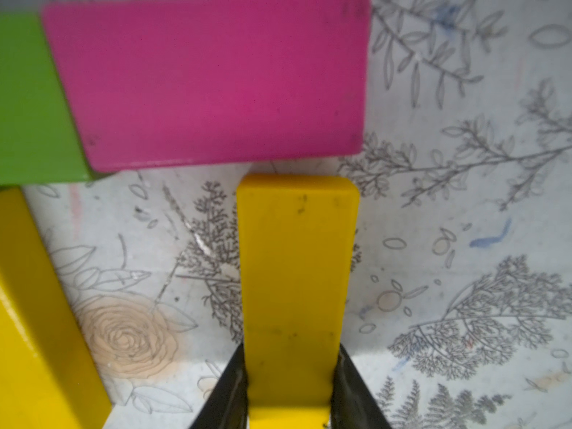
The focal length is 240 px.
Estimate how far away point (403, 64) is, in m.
0.06
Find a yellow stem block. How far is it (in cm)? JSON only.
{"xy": [8, 309], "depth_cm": 6.6}
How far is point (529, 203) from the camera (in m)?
0.08
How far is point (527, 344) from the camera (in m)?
0.10
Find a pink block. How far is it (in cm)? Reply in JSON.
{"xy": [208, 83], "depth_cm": 5.0}
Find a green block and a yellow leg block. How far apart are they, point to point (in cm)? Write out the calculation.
Green block: pixel (0, 102), depth: about 4.8 cm
Yellow leg block: pixel (295, 263), depth: about 6.5 cm
Gap in the image plane: about 6.7 cm
Depth gap = 6.5 - 4.8 = 1.7 cm
Straight-line distance = sqrt(gap in the image plane^2 + depth gap^2) = sqrt(6.7^2 + 1.7^2) = 6.9 cm
